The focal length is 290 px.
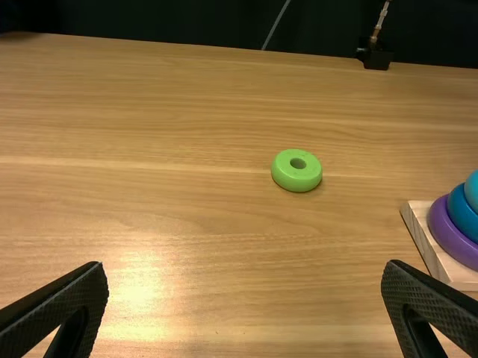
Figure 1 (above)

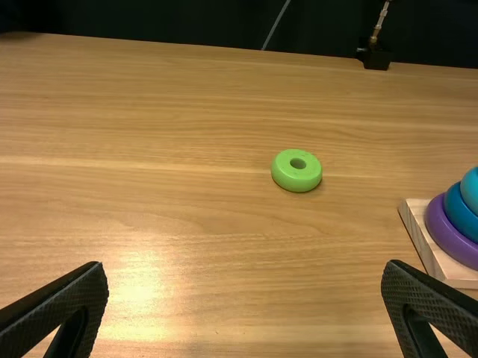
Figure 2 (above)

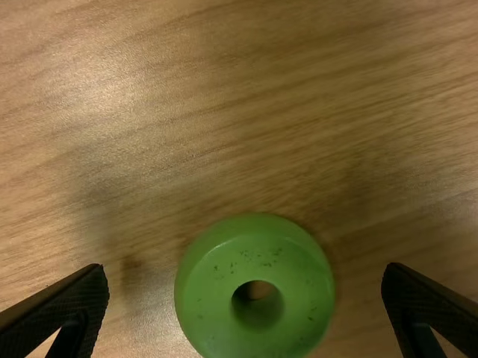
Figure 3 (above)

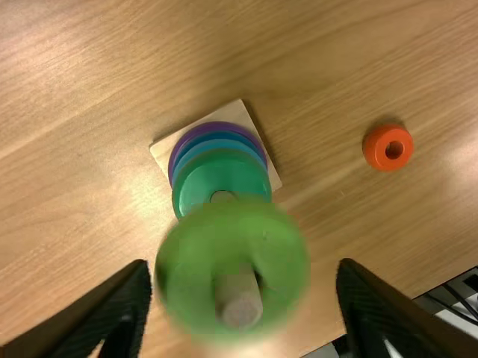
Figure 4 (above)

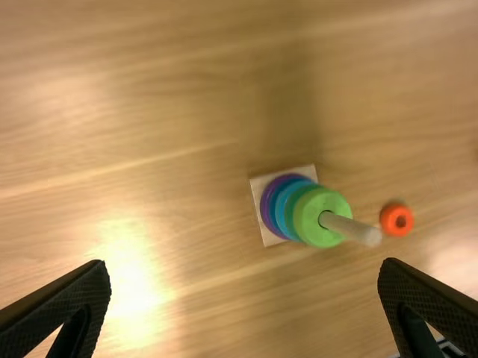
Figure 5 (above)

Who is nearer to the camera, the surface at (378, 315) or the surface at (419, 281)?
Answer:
The surface at (419, 281).
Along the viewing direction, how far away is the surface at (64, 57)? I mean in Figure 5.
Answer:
~12.5 inches.
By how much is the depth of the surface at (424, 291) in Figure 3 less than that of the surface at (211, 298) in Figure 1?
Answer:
5.7 inches.
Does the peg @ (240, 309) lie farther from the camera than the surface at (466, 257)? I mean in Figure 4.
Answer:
No.
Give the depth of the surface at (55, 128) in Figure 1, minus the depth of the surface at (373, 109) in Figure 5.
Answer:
-2.1 inches.
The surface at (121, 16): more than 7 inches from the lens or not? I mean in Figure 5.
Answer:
Yes.
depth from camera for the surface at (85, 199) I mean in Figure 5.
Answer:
~12.9 inches.
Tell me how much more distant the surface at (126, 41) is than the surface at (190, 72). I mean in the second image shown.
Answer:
~2.9 inches.
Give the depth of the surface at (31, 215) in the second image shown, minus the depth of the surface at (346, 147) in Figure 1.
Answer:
-4.4 inches.
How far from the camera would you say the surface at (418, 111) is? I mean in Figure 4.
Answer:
~10.8 inches.
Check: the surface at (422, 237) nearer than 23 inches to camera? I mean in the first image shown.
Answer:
Yes.
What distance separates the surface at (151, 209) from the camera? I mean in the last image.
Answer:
~13.4 inches.
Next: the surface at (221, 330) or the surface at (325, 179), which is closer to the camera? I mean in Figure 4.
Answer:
The surface at (221, 330).
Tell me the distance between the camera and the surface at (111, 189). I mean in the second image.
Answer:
~10.9 inches.
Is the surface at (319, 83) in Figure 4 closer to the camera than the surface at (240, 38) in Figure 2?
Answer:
Yes.
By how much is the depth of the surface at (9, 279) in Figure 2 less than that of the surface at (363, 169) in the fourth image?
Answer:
3.0 inches.
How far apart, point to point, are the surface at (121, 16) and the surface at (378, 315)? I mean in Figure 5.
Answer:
~19.8 inches.
